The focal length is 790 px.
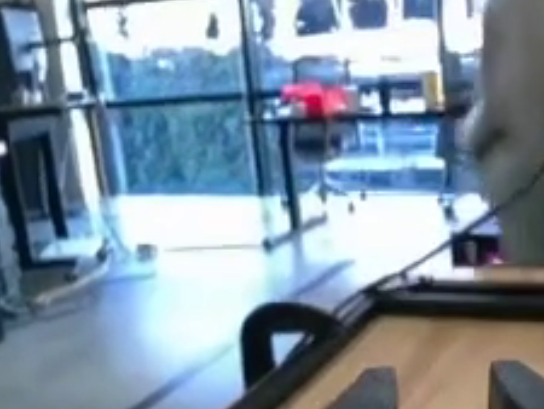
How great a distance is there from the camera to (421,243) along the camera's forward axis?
453.1 centimetres

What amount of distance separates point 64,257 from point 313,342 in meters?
4.084

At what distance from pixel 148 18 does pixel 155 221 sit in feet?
4.440

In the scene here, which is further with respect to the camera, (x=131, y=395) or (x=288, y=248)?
(x=288, y=248)

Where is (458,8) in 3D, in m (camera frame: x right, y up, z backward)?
(1.129, 1.176, -4.708)

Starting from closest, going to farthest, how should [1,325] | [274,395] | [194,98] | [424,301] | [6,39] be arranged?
[274,395] → [424,301] → [1,325] → [6,39] → [194,98]

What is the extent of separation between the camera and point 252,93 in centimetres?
524.5

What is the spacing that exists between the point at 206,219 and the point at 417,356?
15.277 ft

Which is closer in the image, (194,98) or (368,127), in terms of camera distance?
(368,127)

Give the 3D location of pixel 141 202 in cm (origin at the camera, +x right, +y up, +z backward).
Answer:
(-88.9, 0.7, -563.0)

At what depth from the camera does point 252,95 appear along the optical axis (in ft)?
17.203

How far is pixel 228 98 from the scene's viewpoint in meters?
5.325

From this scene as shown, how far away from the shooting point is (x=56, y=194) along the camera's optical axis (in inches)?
187.28

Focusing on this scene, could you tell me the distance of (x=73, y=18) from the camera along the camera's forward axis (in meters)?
5.497

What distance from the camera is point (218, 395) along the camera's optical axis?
110.12 inches

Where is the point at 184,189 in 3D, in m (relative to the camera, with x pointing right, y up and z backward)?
(-0.577, 0.090, -5.509)

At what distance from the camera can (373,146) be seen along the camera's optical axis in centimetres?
501.4

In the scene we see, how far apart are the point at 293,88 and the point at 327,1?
22.88 inches

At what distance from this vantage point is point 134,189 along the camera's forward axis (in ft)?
18.518

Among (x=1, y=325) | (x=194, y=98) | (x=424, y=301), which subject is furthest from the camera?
(x=194, y=98)

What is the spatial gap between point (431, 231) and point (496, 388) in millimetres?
4691

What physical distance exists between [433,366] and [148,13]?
5058 millimetres
